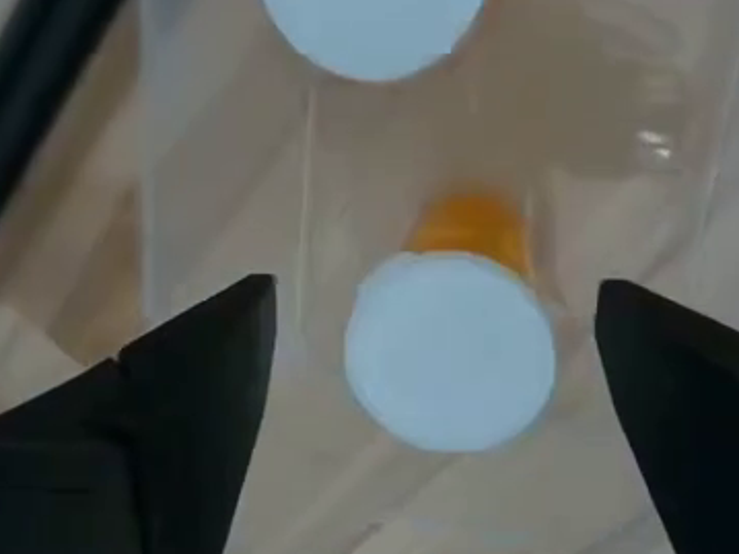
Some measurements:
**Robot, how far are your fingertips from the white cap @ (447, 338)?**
3.0 cm

